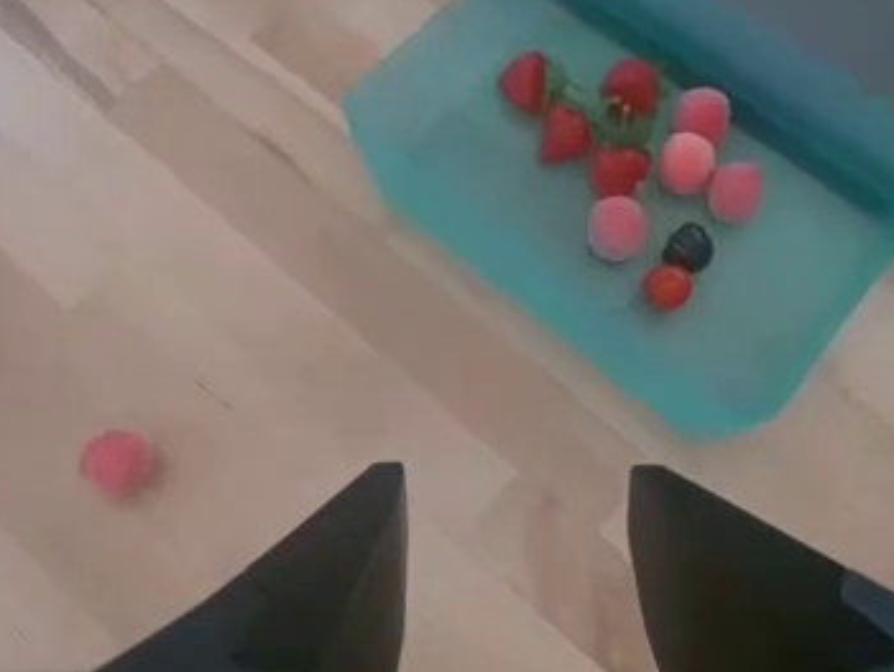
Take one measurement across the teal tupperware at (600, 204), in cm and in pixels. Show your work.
Actual size ≈ 19.4 cm
Opposite edges: (524, 306), (741, 18)
Size in the image = √((741 − 524)² + (306 − 18)²) = 361 px
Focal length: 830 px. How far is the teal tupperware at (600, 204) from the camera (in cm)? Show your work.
Distance = focal length × actual size / size in the image = 830 × 19.4 / 361 = 44.6 cm
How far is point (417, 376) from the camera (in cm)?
43.2
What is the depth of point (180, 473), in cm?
41.4
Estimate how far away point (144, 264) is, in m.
0.453
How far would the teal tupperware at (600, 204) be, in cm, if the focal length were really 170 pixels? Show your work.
Distance = focal length × actual size / size in the image = 170 × 19.4 / 361 = 9.1 cm
